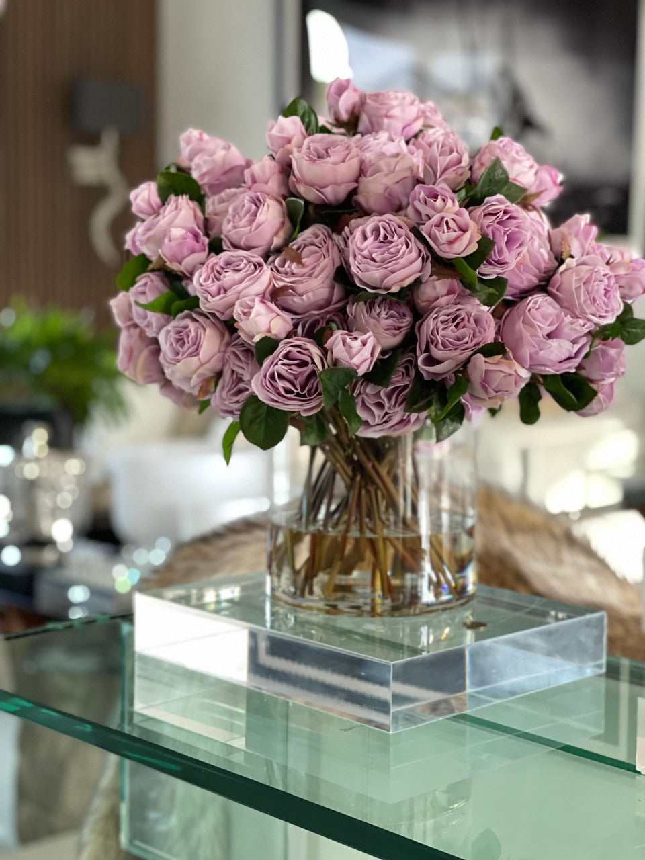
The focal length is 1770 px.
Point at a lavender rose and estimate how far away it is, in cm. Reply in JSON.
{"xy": [543, 335], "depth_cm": 166.2}
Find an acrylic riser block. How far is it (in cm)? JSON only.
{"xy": [368, 650], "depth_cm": 167.1}
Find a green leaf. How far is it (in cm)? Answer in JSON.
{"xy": [263, 423], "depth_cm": 167.5}
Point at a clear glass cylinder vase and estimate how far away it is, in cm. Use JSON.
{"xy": [377, 525], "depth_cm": 178.0}
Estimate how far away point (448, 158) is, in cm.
167.0
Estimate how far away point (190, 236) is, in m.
1.705
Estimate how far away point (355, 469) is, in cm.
178.8
